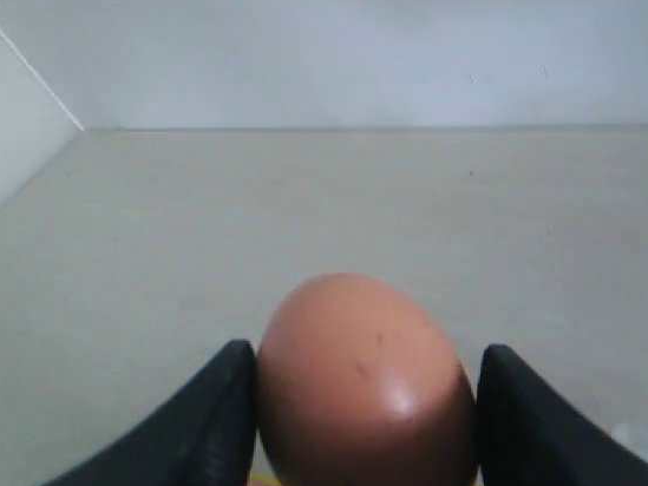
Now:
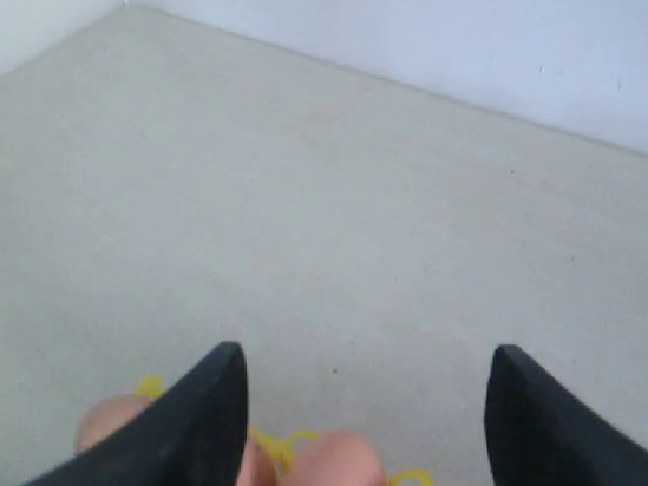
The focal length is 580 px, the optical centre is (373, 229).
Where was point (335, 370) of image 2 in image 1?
hidden
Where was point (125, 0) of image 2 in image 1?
[81, 128]
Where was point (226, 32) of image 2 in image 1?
[180, 130]
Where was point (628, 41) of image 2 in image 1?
[540, 29]
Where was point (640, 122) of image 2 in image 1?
[577, 99]
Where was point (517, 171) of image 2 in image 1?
[478, 176]
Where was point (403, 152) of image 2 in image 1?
[368, 190]
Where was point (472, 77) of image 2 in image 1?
[414, 104]
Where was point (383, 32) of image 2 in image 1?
[321, 87]
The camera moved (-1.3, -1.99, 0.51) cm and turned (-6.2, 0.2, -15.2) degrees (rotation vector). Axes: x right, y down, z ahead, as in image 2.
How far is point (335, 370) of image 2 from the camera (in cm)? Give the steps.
Match in image 1: hidden, so can't triangulate
Depth ≈ 31.6 cm
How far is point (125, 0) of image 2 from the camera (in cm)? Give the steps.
Match in image 1: (81, 128)
Lens distortion: small
Without the rotation = (81, 128) rotated by (6.2, -0.2, 15.2) degrees = (115, -15)
Parallax in y = -15 − 0 = -15 px
Pixels from centre = -15 − 229 = -244 px
Depth = (focal length × move down − pixels from centre × move ahead) ÷ parallax = (580 × (-1.99) − (-244) × 0.51) ÷ (-15) = (-1154.2 − (-124.44)) ÷ (-15) = -1029.76 ÷ (-15) = 68.7 cm
